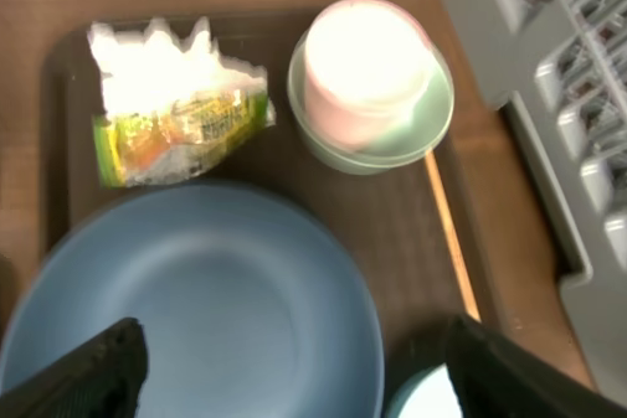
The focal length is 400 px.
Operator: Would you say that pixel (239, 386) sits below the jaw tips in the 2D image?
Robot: Yep.
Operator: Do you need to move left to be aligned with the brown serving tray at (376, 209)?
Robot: Nope.
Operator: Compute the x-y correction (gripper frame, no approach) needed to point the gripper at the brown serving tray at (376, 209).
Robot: Right: 6.5 cm, down: 7.2 cm.
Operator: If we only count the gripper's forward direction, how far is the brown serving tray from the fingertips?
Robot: 20.1 cm.
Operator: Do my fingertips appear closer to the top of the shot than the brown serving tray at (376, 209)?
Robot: Nope.
